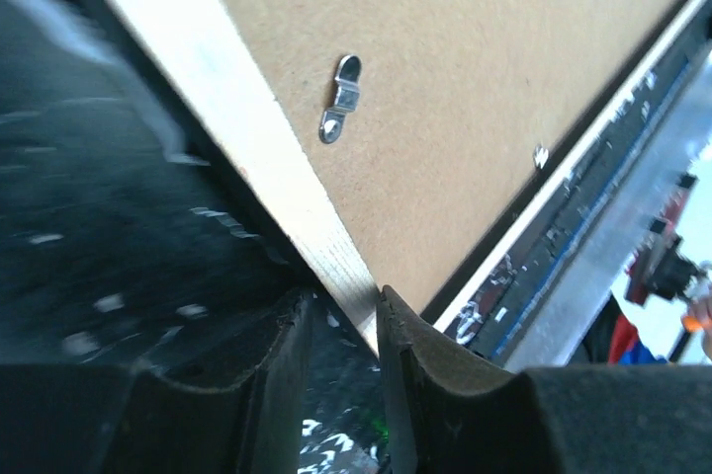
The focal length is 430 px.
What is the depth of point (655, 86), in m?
0.381
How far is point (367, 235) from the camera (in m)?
0.165
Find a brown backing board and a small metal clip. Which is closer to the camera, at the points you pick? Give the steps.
Brown backing board: pixel (487, 71), depth ≈ 17.6 cm
Small metal clip: pixel (346, 76), depth ≈ 12.3 cm
Depths: 12.3 < 17.6
Closer to the camera: small metal clip
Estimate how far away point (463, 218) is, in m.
0.220
